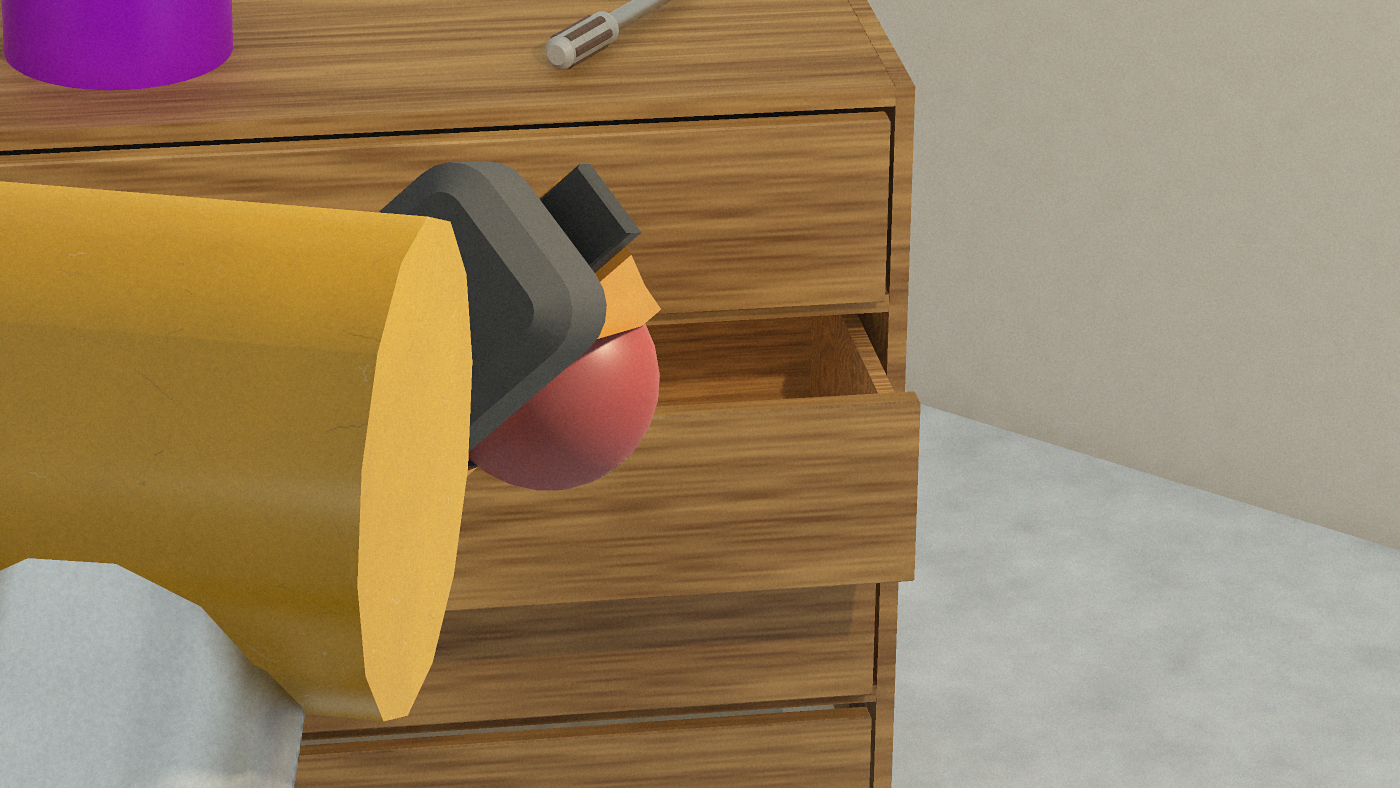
Tell me how far into the scene the spot at (511, 720) sits, measured from the camera. Give it in m.
2.53
Need to know if the spot at (459, 12) is further from the camera than the spot at (436, 207). Write 1 for yes and 0 for no.
1
what depth is the spot at (307, 726) at
Give it in m.
2.50
What is the depth value of the spot at (96, 115)? Give it in m.
2.37
distance from camera to the spot at (624, 554)? Give it in m.
2.39
What's the range from the camera to the spot at (117, 672)? Give it in m.
0.66
Q: distance between the spot at (624, 554) and the spot at (117, 672)? Give it in m.
1.73
